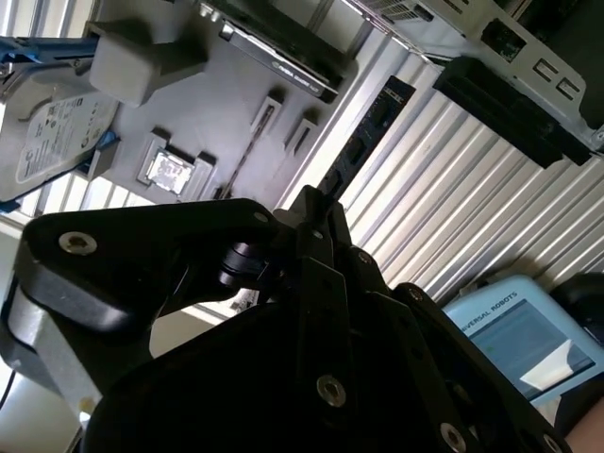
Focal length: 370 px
**Question:** Give the depth of the ram near (363, 137) relative to the camera.
**Answer:** 14.2 centimetres

**Question:** Depth estimate for the ribbed table near (453, 198), please.
**Answer:** 38.3 centimetres

**Question:** depth of the point at (445, 300)
**Answer:** 44.6 centimetres

**Question:** Is the point at (516, 295) more than 90 centimetres from where the picture was taken? Answer yes or no.
**Answer:** No

